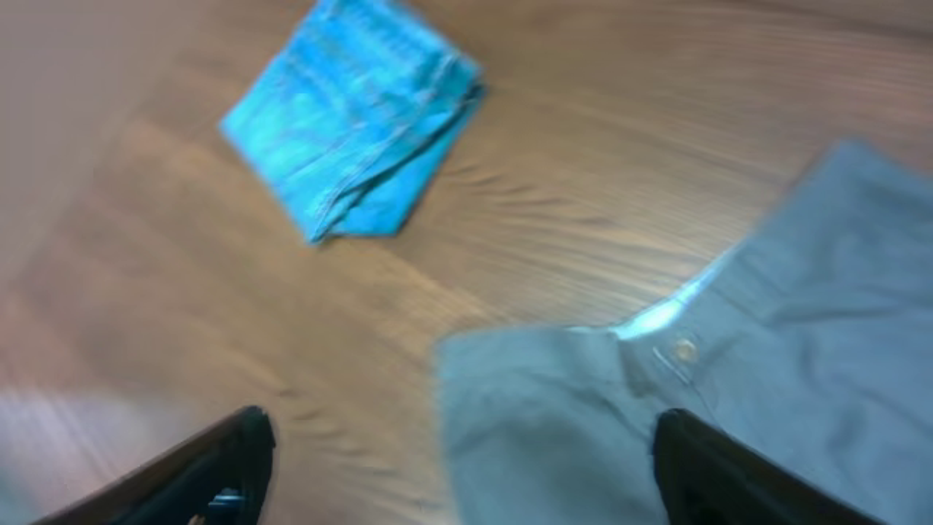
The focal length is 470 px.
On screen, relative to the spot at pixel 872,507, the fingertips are higher.
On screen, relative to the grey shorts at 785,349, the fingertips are lower.
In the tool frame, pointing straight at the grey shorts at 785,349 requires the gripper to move down.
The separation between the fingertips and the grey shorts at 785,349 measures 35.5 cm.
